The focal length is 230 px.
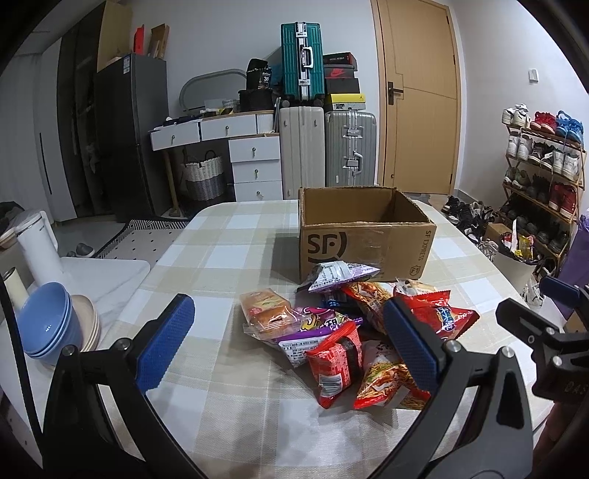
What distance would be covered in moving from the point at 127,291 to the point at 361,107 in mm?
1929

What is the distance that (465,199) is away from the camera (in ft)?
7.27

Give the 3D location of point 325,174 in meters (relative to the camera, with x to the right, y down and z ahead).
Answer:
(0.299, -0.450, 1.782)

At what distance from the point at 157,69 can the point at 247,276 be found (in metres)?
2.40

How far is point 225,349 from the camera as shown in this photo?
0.898 ft

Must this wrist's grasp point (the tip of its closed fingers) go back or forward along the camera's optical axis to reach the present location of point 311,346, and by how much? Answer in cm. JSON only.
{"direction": "forward", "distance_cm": 9.9}

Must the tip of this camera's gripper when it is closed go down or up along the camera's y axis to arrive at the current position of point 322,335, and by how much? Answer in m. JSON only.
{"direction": "down", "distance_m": 0.084}

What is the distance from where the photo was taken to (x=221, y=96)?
1.88 meters

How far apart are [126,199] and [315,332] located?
2.46 metres

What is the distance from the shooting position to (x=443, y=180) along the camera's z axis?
7.863ft

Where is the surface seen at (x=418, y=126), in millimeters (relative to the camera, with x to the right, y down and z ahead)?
(1479, -1183, 2071)

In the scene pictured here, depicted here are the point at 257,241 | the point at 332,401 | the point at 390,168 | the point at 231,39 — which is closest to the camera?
the point at 332,401

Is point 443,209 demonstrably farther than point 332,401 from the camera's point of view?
Yes

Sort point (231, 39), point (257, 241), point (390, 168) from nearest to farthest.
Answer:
1. point (257, 241)
2. point (231, 39)
3. point (390, 168)

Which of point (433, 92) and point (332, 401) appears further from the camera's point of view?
point (433, 92)

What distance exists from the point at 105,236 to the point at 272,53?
8.195ft

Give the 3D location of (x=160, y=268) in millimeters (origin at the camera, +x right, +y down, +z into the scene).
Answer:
(-288, 86, 442)

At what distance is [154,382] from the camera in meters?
0.06

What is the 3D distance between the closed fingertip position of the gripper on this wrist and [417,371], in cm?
8.5

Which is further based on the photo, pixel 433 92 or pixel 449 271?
pixel 433 92

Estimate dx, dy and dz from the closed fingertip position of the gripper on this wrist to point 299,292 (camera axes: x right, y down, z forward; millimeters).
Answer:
(17, 71, 245)

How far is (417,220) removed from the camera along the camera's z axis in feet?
1.23

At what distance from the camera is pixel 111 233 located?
1.82 metres

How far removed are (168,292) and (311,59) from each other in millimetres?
1711

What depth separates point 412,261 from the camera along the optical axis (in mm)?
351

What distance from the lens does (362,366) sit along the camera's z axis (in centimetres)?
20.4

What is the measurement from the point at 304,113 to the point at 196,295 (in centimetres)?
153.0
